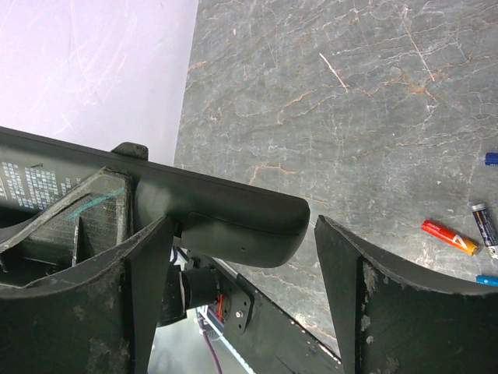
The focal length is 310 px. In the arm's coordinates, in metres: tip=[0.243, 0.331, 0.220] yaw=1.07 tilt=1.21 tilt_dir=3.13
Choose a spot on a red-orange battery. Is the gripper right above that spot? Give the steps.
Red-orange battery: pixel (440, 231)
Where the gripper would land: (243, 224)
Offset right in the image ~ 0.021 m
Offset up in the image ~ -0.011 m
Image right, in the arm's axes = (cos(yaw), sin(yaw)) = (cos(1.07), sin(1.07)) = (0.480, 0.877)
Image up, in the arm's axes = (-sin(yaw), cos(yaw)) = (-0.877, 0.480)
Move = offset right * image right + offset up * image up = 0.021 * (0.480, 0.877) + (-0.011) * (-0.877, 0.480) = (0.020, 0.013) m
New position = tip + move = (0.243, 0.331) + (0.020, 0.013) = (0.263, 0.344) m
Distance to move = sqrt(0.020**2 + 0.013**2) = 0.024 m
Lined up (within 0.02 m)? 0.024 >= 0.02, so no
